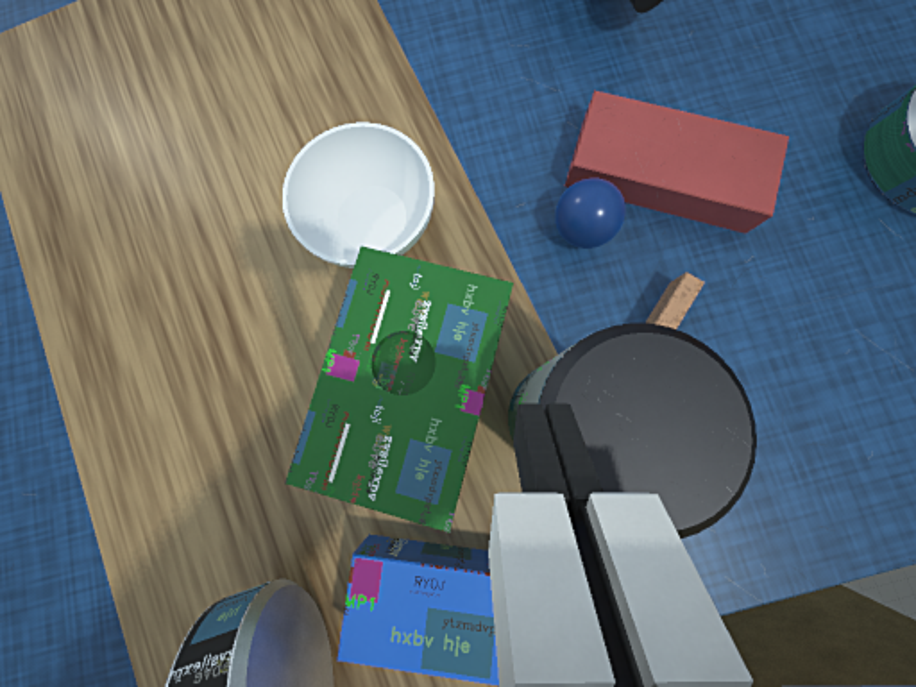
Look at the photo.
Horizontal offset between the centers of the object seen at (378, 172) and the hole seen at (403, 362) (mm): 108
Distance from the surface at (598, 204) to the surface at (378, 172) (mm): 138
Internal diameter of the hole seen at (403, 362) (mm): 28
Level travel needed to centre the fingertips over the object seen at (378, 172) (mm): 151
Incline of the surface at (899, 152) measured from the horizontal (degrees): 90
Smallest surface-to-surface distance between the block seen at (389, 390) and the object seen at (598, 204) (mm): 58
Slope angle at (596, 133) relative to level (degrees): 0
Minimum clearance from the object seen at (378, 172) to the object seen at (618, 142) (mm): 84
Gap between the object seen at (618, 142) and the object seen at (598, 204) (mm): 5
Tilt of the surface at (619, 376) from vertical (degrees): 90
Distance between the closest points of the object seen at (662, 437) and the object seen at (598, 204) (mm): 68
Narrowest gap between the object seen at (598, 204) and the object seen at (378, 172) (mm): 73
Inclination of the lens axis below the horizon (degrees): 80
